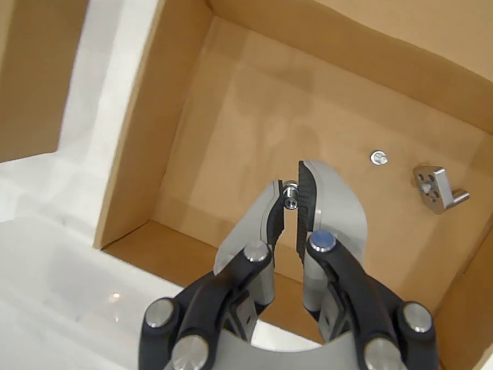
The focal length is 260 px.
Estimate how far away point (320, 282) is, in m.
0.09
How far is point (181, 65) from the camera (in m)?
0.20
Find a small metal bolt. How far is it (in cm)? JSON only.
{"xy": [289, 196], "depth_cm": 12.5}
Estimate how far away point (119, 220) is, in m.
0.20
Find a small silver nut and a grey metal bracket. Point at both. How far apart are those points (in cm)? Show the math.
Small silver nut: pixel (378, 158), depth: about 23.2 cm
Grey metal bracket: pixel (438, 188), depth: about 21.2 cm
Gap in the image plane: about 4.9 cm
Depth gap = 23.2 - 21.2 = 2.0 cm
Total distance = sqrt(gap in the image plane^2 + depth gap^2) = sqrt(4.9^2 + 2.0^2) = 5.3 cm
